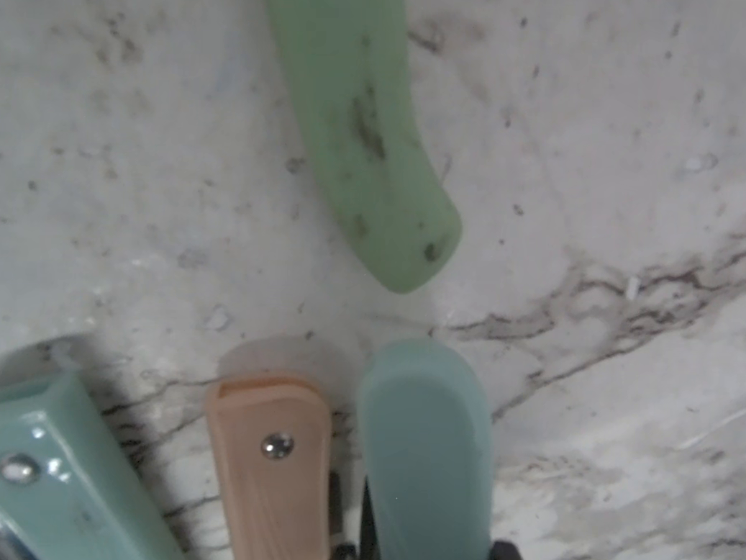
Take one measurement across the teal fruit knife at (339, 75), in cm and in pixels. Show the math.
True size ≈ 1.7 cm
Opposite edges: (289, 89), (406, 59)
Size in the image = sqrt((406 - 289)^2 + (89 - 59)^2) = 121 px
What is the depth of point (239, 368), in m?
0.09
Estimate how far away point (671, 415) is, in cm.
11.7
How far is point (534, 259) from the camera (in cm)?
9.3
